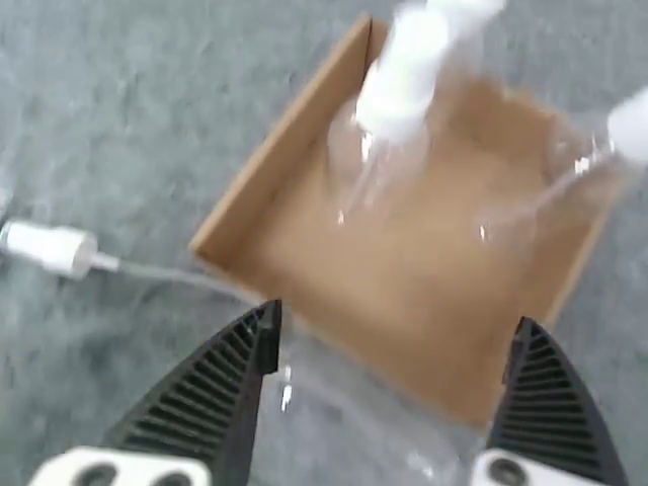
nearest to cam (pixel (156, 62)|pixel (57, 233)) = Pixel (57, 233)
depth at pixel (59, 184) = 323 millimeters
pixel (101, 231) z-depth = 315 millimeters
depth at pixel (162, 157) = 329 millimeters
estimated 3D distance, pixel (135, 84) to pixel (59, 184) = 92 millimeters
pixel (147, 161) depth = 328 millimeters
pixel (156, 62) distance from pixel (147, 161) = 83 millimeters
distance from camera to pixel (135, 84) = 344 millimeters
